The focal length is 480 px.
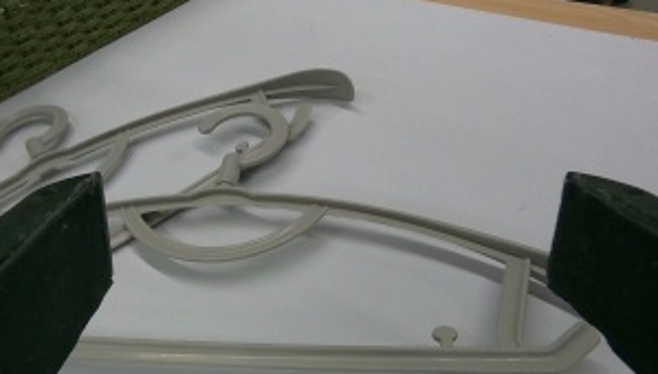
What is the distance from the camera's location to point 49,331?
70 millimetres

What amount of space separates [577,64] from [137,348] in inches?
14.00

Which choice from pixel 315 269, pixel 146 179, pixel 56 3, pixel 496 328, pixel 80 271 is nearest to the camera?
pixel 80 271

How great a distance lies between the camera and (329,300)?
23.9 centimetres

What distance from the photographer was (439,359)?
202 mm

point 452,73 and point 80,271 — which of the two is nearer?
point 80,271

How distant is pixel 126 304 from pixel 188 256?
39 mm

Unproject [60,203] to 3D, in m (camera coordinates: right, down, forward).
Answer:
(-0.043, 0.003, 0.074)

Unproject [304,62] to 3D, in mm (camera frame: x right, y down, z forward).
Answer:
(-21, -106, 403)

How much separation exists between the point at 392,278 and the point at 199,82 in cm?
24.4

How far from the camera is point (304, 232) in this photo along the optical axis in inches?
10.07

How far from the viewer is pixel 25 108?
14.63 inches

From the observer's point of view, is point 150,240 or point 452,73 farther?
point 452,73

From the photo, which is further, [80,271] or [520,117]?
[520,117]

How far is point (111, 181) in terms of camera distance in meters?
0.31

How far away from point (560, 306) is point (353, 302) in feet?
0.31

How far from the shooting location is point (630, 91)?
34.3 cm

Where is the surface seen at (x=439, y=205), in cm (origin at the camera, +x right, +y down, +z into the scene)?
(6.1, 1.0, 27.9)

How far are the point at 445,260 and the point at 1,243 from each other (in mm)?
217

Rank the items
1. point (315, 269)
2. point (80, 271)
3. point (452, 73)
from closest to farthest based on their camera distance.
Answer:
point (80, 271) → point (315, 269) → point (452, 73)

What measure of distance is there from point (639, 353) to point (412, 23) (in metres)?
0.40

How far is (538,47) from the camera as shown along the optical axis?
39.2 centimetres

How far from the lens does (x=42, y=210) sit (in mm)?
72
